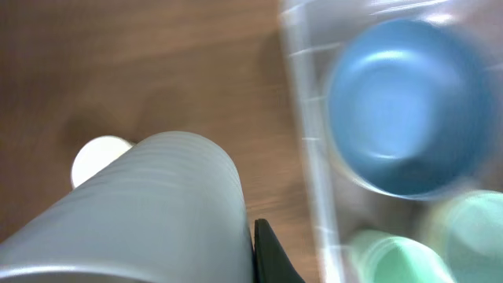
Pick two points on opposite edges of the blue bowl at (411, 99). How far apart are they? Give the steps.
Actual span ≈ 20.5 cm
Opposite edges: (411, 20), (411, 197)
Span in pixels = 197 − 20 = 177 px
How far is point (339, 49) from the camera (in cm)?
37.1
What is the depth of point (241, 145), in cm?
36.9
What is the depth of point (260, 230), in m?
0.08
